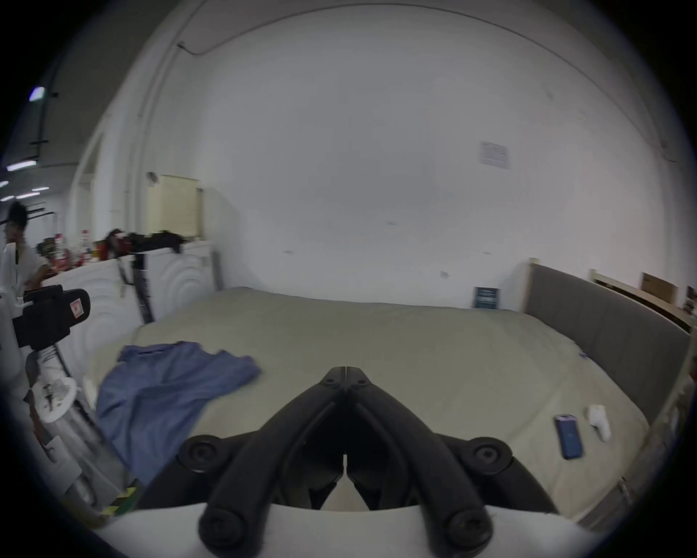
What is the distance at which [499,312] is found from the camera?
1.005 meters

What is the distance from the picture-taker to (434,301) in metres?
1.200

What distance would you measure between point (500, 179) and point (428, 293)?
0.875m

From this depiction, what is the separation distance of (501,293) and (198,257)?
202.1cm

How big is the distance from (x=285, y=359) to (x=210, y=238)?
132.4 cm

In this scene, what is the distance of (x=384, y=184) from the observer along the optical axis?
1106mm

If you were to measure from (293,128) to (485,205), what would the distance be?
1322 mm

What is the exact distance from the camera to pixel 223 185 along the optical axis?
1.274 meters

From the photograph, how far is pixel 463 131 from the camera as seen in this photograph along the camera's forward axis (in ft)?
3.064

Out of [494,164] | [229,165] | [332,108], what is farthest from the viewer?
[229,165]

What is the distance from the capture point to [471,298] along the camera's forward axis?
1.154 m

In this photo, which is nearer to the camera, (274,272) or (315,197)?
(315,197)

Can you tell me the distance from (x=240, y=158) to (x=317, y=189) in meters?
0.683

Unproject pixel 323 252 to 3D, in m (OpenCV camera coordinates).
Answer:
(-0.152, -0.167, 1.258)

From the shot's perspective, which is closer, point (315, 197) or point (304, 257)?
point (315, 197)

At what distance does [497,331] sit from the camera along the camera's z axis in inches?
30.57

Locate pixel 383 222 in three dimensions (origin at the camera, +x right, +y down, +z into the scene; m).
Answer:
(0.200, -0.328, 1.158)

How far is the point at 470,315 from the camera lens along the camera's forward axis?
3.243ft

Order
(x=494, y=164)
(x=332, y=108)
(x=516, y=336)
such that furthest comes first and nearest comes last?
(x=332, y=108), (x=494, y=164), (x=516, y=336)

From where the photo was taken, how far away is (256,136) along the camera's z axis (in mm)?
1148

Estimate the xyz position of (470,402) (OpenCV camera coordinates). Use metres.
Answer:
(0.323, 0.325, 0.421)

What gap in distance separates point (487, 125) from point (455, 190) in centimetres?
56.6
